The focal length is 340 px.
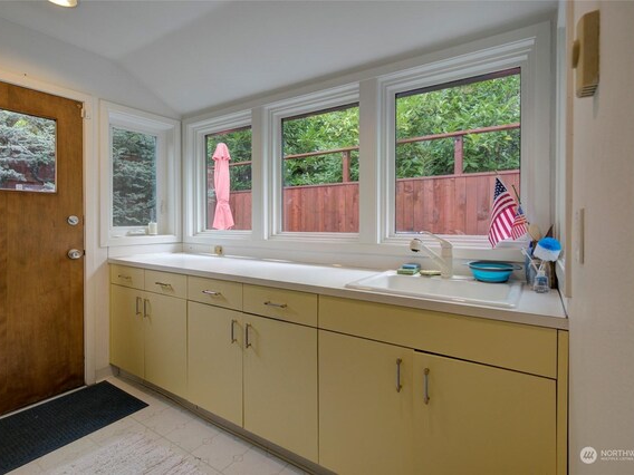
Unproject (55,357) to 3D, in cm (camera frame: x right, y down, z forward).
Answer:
(-176, 81, 222)

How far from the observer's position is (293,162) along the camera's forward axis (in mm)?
2564

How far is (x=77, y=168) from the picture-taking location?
230 centimetres

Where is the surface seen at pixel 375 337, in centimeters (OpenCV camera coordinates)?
(24, 41, 138)

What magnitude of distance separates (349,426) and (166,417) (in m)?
1.25

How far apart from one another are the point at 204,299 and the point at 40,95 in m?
1.71

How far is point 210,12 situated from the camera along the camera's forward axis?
6.43 feet

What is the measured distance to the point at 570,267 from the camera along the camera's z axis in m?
0.97

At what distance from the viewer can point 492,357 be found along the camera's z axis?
116 centimetres

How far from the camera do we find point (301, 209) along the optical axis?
2525 millimetres

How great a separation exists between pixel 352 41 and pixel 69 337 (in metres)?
2.67

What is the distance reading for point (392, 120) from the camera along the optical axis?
2.11m

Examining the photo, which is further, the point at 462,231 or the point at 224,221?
the point at 224,221

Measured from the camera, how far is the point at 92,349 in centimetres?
241

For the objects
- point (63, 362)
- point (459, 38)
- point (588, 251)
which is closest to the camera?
point (588, 251)

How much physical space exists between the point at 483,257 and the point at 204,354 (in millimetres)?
1631

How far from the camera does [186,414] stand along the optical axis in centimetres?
209

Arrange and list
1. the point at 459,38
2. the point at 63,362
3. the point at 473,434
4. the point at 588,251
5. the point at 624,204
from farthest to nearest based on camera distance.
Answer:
the point at 63,362 → the point at 459,38 → the point at 473,434 → the point at 588,251 → the point at 624,204

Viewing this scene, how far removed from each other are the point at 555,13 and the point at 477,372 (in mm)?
1640

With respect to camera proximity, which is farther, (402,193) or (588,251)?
(402,193)

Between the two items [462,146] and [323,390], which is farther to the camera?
[462,146]

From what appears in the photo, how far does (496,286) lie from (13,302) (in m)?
2.74

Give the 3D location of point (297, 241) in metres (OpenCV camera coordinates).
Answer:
(-0.14, 0.03, 2.41)
